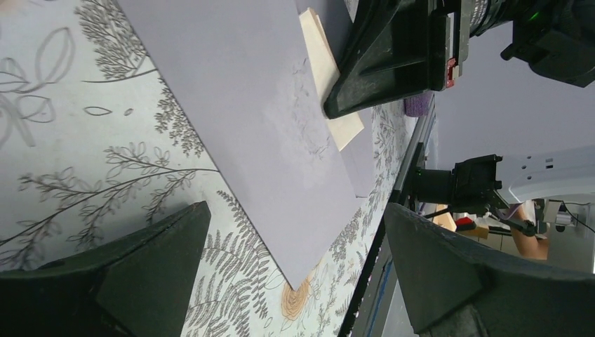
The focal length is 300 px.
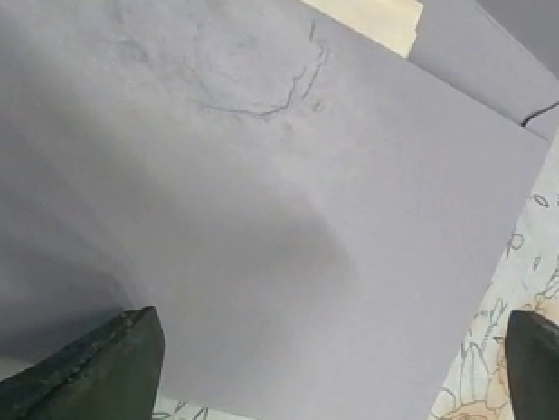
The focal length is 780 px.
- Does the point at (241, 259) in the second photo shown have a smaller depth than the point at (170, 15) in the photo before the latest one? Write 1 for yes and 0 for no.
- 0
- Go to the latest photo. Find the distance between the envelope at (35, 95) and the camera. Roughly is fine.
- Approximately 5 inches.
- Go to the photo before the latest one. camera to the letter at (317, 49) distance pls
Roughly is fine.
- Approximately 8 inches.
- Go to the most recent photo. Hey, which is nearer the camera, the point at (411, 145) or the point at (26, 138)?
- The point at (26, 138).
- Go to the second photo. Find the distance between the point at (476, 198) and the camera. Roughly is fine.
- Approximately 8 inches.
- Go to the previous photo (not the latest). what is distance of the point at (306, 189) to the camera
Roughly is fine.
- Approximately 9 inches.
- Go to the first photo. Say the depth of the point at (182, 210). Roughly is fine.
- Approximately 5 inches.
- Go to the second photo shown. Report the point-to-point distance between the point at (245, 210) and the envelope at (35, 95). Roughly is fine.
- Approximately 2 inches.
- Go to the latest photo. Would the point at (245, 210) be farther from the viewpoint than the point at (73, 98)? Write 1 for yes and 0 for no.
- 1
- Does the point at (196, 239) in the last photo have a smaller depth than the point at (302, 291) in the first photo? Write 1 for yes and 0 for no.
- 1
